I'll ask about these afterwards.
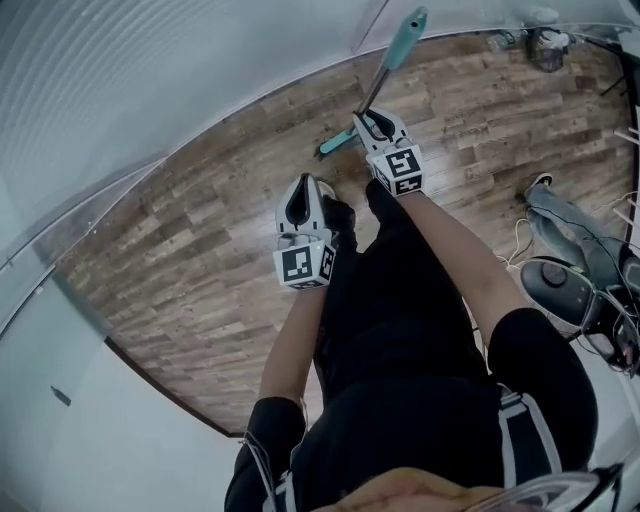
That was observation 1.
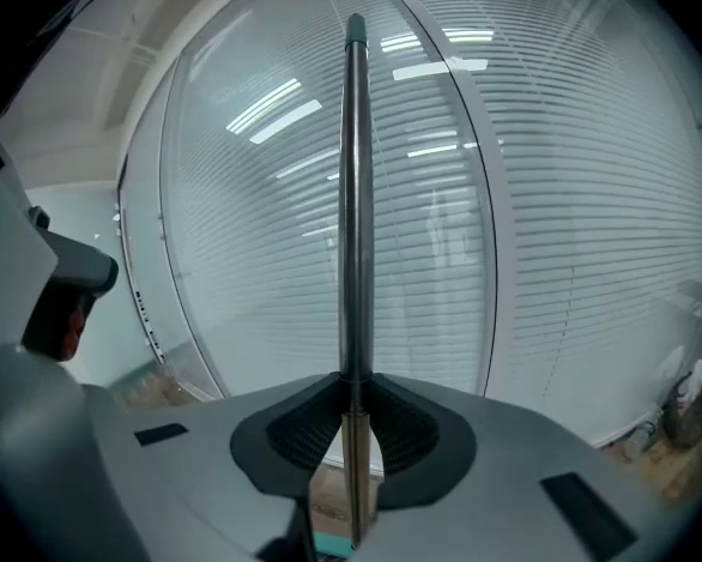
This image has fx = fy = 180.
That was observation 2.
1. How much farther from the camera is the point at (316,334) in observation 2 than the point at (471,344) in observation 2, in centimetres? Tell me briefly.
by 12.1 cm
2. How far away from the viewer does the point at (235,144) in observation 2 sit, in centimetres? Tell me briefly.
It's 35.7 cm away.
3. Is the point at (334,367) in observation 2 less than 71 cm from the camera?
yes
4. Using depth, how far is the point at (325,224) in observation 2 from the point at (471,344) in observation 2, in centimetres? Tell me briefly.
About 35.5 cm.
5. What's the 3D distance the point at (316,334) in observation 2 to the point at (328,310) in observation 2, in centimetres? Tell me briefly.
Estimated: 7.5 cm.
